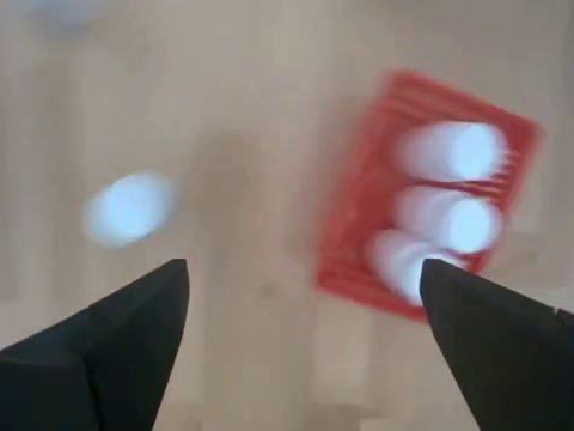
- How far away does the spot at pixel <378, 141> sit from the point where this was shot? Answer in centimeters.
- 30.7 centimeters
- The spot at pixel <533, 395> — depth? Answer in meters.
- 0.065 meters
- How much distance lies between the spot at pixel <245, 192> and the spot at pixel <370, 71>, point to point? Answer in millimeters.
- 131 millimeters
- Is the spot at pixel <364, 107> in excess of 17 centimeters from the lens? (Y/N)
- Y
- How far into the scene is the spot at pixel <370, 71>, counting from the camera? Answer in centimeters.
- 29.7 centimeters
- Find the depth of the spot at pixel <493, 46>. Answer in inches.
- 12.1 inches
